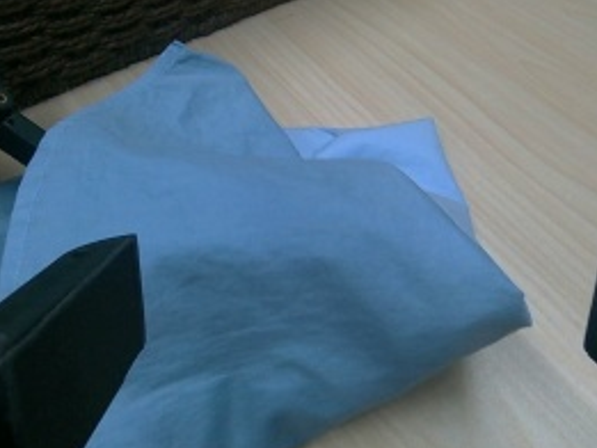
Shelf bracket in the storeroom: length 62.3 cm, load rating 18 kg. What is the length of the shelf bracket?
62.3 cm
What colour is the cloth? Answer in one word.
Blue
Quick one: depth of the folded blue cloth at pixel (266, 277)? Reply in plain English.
The folded blue cloth at pixel (266, 277) sits about 6.0 inches away.
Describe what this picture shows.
A piece of fabric lies loosely folded on a pale wooden surface, with dark gripper parts at the edges and a dark brown woven-looking item at the top left.
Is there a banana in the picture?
No, there isn't.
